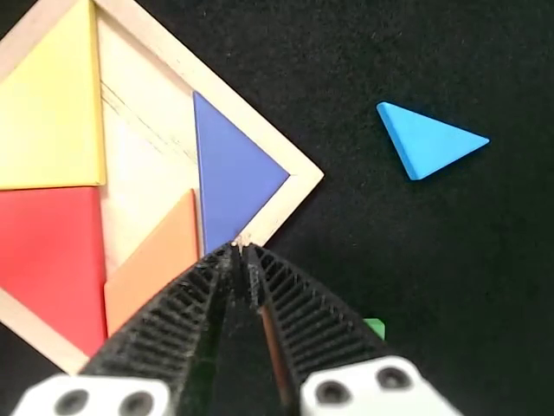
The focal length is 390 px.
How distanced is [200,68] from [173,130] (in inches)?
0.99

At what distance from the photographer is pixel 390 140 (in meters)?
0.159

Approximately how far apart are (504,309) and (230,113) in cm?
14.0

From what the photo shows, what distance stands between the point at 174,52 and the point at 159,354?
108 mm

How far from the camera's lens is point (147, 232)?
0.150m

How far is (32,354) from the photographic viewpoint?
0.484 feet

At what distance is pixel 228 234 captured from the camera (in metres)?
0.148

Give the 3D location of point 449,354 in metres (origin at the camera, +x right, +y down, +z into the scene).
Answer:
(0.068, 0.062, 0.165)

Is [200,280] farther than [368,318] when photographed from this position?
No

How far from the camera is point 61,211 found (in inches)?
5.57

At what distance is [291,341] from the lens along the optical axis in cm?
8.8

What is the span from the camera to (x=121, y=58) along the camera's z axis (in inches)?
5.74

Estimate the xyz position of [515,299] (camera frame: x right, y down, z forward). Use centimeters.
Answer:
(9.7, 3.9, 16.7)

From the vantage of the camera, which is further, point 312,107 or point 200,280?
point 312,107

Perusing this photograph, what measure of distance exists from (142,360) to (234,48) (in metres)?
0.116

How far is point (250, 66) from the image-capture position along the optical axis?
0.151 meters

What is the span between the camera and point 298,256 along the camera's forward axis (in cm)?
15.6

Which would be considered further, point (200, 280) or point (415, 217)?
point (415, 217)

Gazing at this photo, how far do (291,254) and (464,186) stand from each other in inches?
3.04

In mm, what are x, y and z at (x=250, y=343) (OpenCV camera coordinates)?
(-15, 54, 156)

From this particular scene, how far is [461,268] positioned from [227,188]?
0.336 ft
